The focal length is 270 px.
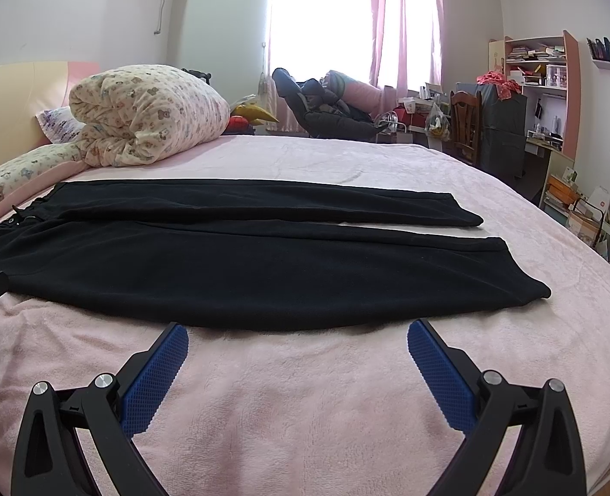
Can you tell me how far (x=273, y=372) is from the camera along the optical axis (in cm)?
15.2

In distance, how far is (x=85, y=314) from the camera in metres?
0.165

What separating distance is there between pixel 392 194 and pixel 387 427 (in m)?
0.435

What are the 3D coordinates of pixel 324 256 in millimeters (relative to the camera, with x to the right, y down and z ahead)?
(19, 9, 271)

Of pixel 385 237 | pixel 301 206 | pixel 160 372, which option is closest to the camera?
pixel 160 372

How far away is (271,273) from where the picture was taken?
24.3 cm

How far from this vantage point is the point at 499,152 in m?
1.406

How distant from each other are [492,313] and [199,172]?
0.665 m

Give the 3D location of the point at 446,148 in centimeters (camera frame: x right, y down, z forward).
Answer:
(119.0, -83.1, 189.6)

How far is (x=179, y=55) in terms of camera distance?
1.909 metres

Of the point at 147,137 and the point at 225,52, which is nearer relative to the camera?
the point at 147,137

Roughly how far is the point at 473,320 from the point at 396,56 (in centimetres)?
264.7

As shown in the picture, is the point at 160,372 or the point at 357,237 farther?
the point at 357,237

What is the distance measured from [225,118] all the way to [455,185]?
3.363 ft

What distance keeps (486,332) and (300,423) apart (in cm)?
16.9

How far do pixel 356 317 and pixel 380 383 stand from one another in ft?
0.193

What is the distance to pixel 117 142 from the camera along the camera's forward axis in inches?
26.47

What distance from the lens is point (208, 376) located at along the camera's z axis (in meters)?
0.143

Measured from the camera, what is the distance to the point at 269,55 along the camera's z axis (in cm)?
197.6

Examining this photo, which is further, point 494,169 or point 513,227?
point 494,169

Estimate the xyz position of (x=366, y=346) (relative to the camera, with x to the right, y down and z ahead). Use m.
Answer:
(0.043, 0.068, 0.174)

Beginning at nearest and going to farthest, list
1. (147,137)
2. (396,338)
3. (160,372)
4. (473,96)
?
(160,372), (396,338), (147,137), (473,96)

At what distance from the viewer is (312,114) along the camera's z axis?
5.133 ft
